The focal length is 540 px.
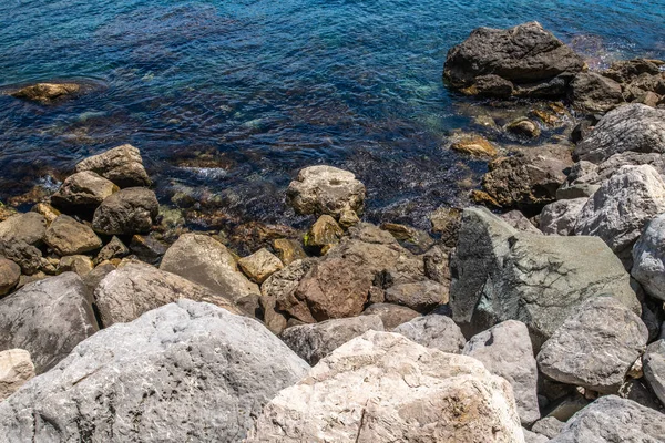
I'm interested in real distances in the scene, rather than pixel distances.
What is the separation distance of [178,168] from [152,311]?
11.9m

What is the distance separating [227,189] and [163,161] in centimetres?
292

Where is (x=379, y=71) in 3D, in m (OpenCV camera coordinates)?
(2.05, -6.54, 23.67)

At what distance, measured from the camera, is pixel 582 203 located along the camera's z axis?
36.4 ft

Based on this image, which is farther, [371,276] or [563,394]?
[371,276]

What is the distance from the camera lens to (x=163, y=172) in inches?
674

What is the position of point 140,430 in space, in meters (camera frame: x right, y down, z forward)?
(-1.77, 1.92, 4.99)

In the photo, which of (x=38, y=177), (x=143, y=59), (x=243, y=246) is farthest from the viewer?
(x=143, y=59)

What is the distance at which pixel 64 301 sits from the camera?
8.76 m

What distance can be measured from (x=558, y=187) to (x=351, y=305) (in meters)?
7.25

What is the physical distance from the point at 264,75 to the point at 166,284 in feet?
50.5

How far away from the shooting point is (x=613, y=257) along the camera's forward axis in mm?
8188

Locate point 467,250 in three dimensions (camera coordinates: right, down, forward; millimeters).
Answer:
(2213, 483, 8930)

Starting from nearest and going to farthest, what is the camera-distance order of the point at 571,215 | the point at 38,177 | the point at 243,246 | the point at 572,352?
the point at 572,352 < the point at 571,215 < the point at 243,246 < the point at 38,177

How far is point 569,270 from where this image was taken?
7.90m

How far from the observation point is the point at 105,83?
23141 mm

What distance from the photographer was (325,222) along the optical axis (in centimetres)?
1432

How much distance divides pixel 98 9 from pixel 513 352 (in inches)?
1261

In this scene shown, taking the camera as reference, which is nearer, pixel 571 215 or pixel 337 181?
pixel 571 215

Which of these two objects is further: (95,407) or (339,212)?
(339,212)

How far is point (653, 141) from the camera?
45.8ft

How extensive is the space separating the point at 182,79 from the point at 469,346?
19.3 meters

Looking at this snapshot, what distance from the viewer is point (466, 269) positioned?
8922mm
